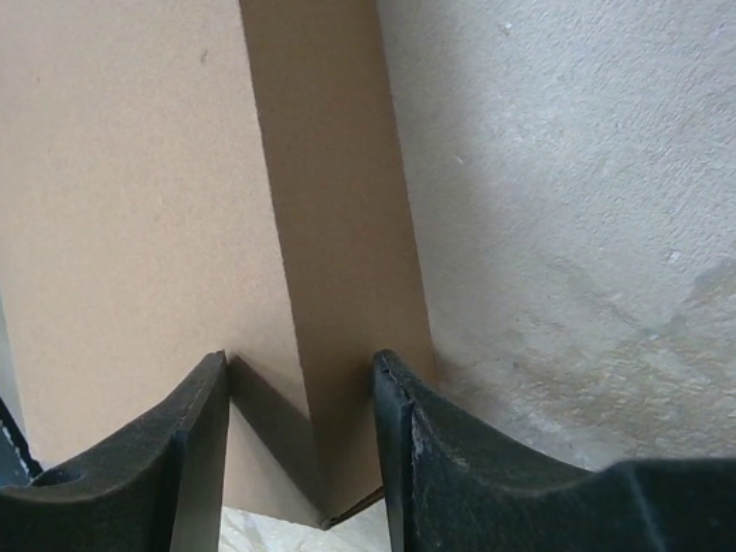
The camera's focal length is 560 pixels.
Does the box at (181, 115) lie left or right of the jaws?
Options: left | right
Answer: left
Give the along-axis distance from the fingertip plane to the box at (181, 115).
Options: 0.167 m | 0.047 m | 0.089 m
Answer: 0.047 m
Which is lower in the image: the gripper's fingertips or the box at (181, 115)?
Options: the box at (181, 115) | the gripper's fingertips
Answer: the gripper's fingertips
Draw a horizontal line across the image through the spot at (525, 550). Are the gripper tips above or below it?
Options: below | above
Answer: above
